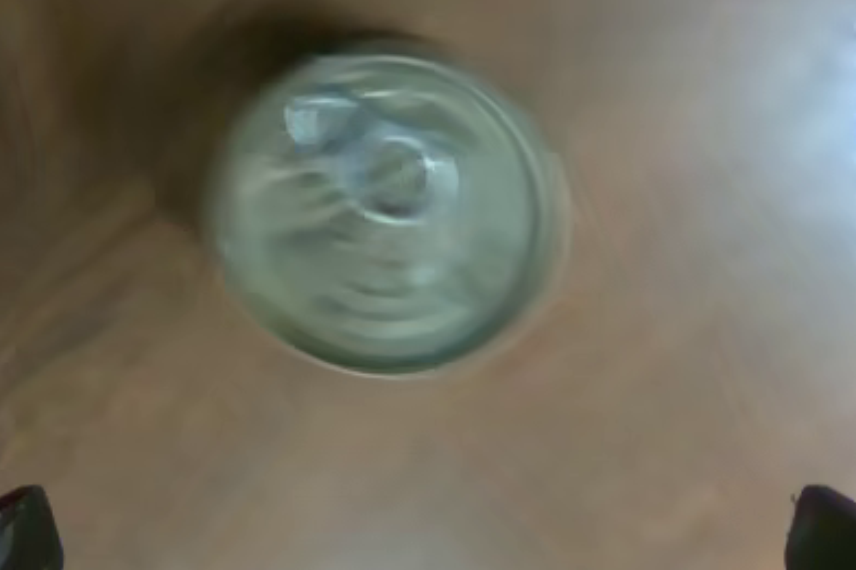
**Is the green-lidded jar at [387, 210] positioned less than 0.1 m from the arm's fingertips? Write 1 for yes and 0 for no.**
1

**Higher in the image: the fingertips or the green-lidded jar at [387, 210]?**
the green-lidded jar at [387, 210]

